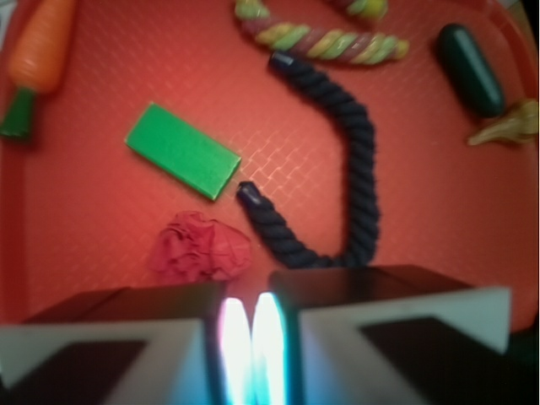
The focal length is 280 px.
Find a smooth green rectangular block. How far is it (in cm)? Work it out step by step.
Pixel: (167, 141)
Endpoints: (137, 122), (229, 180)
Size in pixels = √((229 - 137)² + (180 - 122)²) = 109 px
Actual size ≈ 6.0 cm
Depth = focal length · actual size / size in pixels = 280 · 6.0 / 109 = 15.4 cm
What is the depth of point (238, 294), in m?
0.164
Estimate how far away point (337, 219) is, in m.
0.174
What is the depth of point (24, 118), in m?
0.147
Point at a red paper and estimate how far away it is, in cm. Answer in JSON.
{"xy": [199, 249], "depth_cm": 14.8}
